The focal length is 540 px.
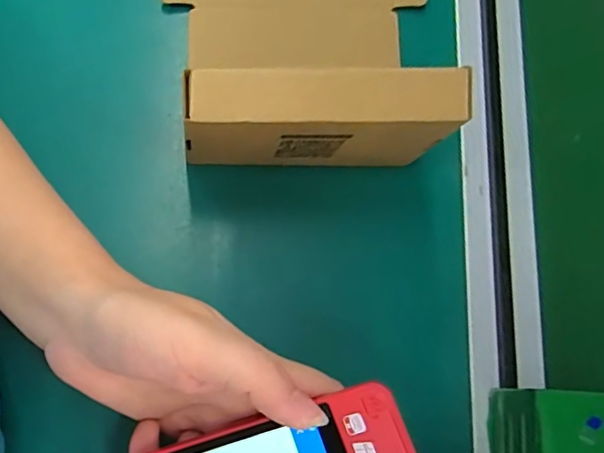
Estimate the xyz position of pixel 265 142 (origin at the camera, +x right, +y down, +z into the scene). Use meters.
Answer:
(-0.020, -0.042, 0.282)

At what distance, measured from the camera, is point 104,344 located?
201 millimetres

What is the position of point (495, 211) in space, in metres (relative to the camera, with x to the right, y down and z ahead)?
(0.107, -0.007, 0.346)

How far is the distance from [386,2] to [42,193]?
247mm

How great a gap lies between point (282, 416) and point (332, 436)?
0.029 m

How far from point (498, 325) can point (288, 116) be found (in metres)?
0.172

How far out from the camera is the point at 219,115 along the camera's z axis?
9.69 inches

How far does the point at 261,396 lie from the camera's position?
0.650 ft

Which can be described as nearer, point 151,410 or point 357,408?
point 357,408

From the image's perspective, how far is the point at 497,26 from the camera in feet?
1.253

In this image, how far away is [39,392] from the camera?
0.845ft

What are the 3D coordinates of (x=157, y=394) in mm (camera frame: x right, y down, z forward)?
(-65, 76, 230)

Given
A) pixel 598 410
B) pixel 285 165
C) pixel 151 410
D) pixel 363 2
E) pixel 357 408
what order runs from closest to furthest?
pixel 357 408, pixel 151 410, pixel 598 410, pixel 285 165, pixel 363 2

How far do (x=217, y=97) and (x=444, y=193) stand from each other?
0.506 ft

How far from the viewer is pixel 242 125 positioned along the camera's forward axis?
0.831 feet

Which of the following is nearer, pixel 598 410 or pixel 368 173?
pixel 598 410

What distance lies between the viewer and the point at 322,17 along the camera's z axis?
1.209 feet

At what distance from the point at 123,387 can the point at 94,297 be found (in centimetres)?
4.8

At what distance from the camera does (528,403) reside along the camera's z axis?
0.912ft

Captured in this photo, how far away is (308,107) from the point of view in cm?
25.5

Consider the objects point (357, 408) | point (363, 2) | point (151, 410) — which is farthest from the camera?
point (363, 2)

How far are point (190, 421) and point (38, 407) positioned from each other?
8.8cm
